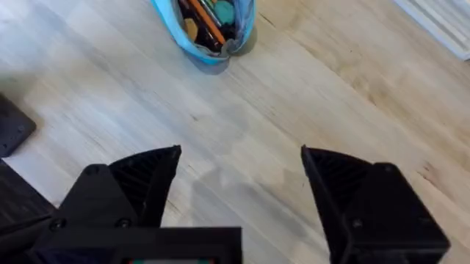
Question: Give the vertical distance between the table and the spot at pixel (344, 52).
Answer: Its height is 0.0 cm.

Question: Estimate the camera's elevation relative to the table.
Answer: It's 43.3 cm up.

